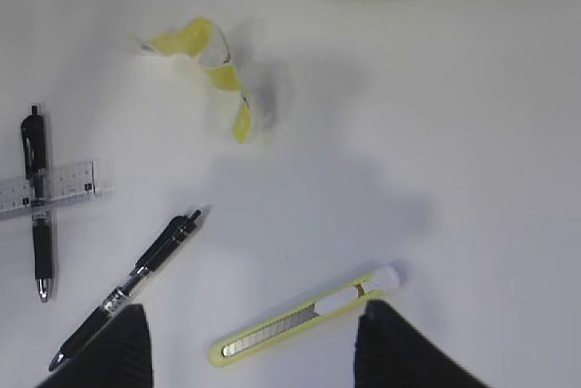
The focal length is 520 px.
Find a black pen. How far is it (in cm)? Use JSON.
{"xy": [126, 289], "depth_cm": 34.9}
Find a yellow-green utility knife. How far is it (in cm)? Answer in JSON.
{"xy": [305, 317], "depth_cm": 31.5}
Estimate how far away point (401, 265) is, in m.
0.315
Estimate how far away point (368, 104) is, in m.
0.340
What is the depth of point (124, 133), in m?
0.383
